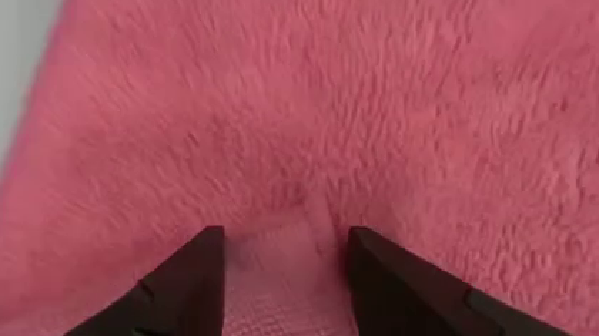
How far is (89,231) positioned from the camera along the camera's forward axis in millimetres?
113

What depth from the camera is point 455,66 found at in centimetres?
11.4

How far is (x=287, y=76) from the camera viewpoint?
4.46 inches

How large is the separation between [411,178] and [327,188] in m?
0.020

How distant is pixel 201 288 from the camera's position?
2.89 inches

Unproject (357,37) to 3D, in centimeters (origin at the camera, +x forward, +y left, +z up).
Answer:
(11.4, -1.4, 3.2)

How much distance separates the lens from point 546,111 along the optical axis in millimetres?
114

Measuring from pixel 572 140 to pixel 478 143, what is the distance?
21 mm

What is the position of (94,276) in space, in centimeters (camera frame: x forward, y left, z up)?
(11.3, 5.3, -2.8)

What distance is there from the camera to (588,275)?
11.4 cm

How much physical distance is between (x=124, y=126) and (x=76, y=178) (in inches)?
0.75

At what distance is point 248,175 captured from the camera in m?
0.113

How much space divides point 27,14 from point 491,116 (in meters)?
0.123

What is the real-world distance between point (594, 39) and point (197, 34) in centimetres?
9.4

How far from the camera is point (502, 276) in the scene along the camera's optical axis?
113 mm

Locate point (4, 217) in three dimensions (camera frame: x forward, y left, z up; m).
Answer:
(0.114, 0.079, -0.013)

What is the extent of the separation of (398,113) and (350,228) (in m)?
0.030

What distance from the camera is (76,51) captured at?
4.48 inches
